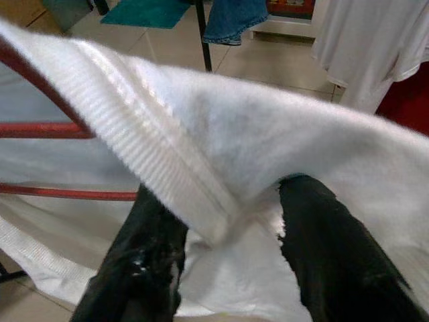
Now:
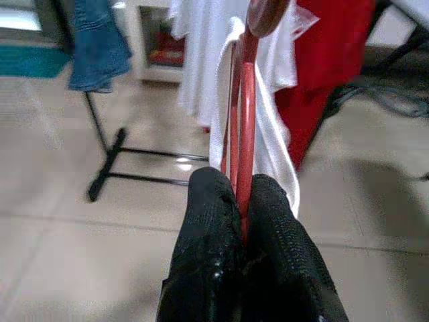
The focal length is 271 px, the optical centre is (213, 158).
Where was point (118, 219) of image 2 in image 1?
hidden
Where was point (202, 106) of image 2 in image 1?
[329, 66]
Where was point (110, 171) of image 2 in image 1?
hidden
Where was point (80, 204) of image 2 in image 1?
hidden
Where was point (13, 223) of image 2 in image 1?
hidden
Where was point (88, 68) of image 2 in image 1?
[217, 19]
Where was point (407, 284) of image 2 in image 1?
out of view
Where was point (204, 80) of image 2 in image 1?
[338, 35]
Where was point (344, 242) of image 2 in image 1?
out of view
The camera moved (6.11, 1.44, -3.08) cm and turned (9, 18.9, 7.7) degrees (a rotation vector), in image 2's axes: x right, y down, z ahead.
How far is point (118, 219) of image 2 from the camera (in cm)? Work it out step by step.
In image 1: hidden, so can't triangulate
Depth by eye ≈ 94.7 cm
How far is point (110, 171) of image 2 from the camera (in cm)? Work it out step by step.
In image 1: hidden, so can't triangulate
Depth by eye ≈ 107.5 cm
